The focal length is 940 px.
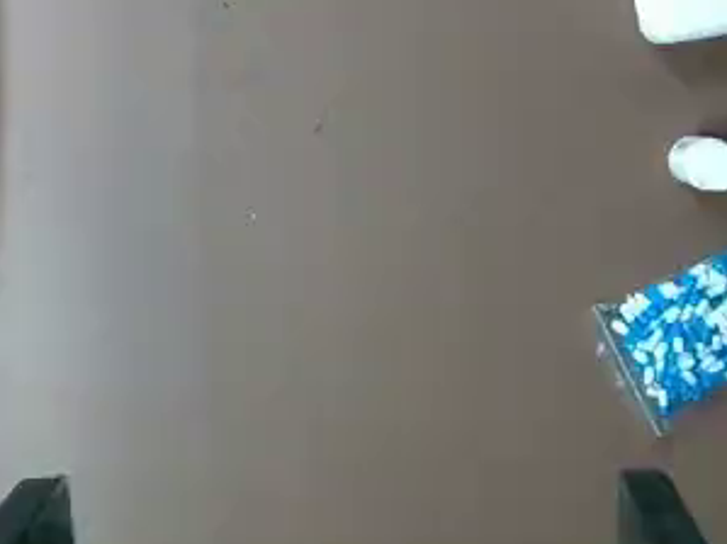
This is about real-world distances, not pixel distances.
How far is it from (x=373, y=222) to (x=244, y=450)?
0.181 metres

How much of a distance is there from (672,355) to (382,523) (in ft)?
0.750

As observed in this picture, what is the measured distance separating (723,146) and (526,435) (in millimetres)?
236

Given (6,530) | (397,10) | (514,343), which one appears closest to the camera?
(6,530)

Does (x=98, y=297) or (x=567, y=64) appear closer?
(x=567, y=64)

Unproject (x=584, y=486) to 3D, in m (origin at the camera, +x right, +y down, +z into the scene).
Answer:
(0.153, 0.147, 0.665)

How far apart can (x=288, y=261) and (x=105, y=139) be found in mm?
146

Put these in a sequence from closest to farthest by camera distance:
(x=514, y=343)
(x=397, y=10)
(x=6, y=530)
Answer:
(x=6, y=530) → (x=397, y=10) → (x=514, y=343)

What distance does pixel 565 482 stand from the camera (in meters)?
0.664

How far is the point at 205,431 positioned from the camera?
0.665 m

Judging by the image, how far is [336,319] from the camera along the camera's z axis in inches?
25.47

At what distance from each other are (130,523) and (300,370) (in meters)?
0.160

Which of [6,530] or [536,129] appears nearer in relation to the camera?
[6,530]

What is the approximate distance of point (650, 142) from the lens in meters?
0.616

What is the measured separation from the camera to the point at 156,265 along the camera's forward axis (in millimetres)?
644

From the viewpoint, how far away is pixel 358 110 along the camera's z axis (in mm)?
618

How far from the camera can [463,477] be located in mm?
666

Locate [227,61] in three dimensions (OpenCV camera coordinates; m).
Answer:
(-0.090, -0.139, 0.614)

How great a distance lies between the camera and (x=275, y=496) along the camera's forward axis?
2.208 ft

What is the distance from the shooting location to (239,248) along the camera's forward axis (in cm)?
63.9

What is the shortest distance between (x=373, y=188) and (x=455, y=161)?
0.058 meters

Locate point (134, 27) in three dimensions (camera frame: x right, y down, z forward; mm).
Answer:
(-150, -161, 612)
